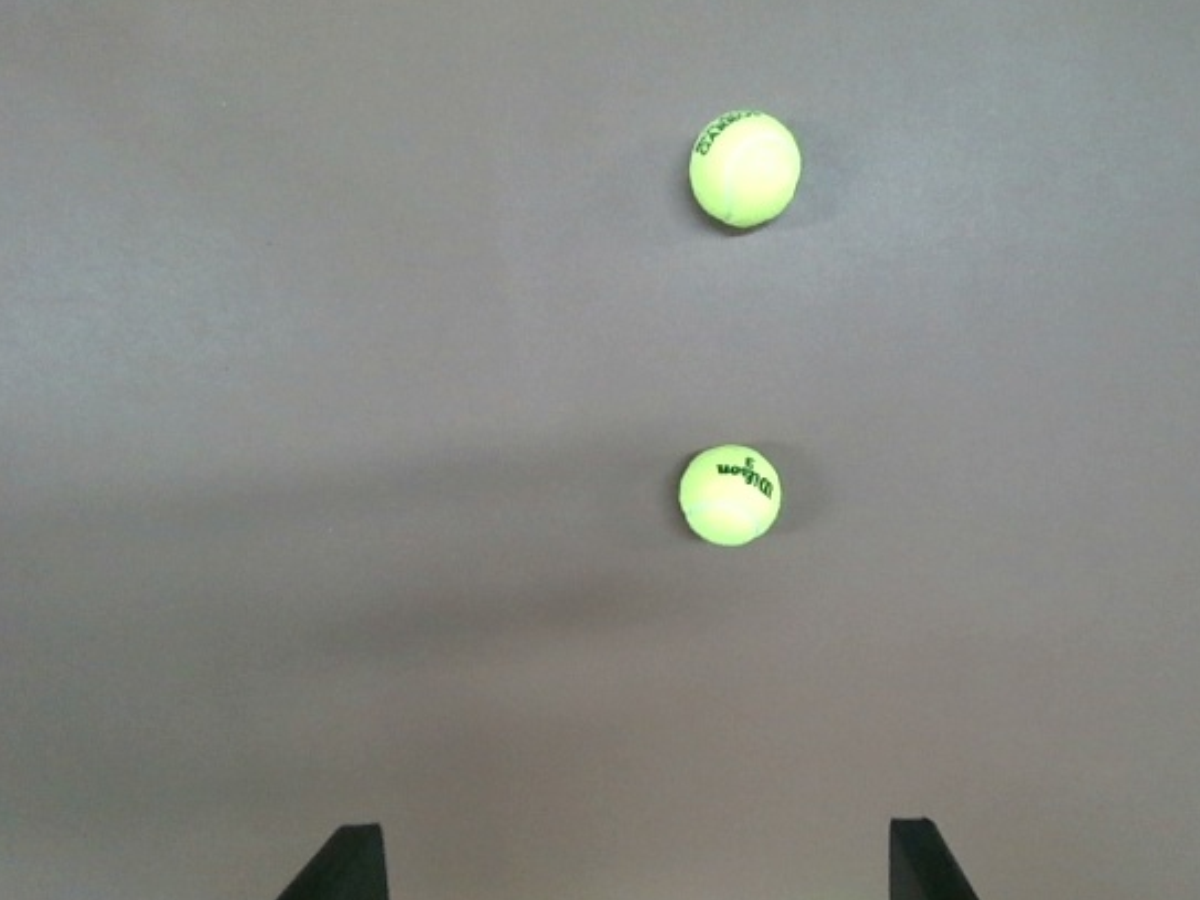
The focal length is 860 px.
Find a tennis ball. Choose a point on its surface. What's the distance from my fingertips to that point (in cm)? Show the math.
Where the fingertips would meet: pixel (638, 834), depth: about 16.4 cm
Tennis ball: pixel (745, 164), depth: about 50.5 cm
Forward = object depth - fingertip depth = 50.5 - 16.4 = 34.1 cm
Right of the fingertips: about 4.1 cm
Down from the fingertips: about -27.2 cm
Straight-line distance = sqrt(forward^2 + right^2 + down^2) = sqrt(34.1^2 + 4.1^2 + (-27.2)^2) = 43.8 cm
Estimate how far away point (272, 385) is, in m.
0.601
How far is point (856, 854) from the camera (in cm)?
68.8
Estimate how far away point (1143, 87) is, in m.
0.549
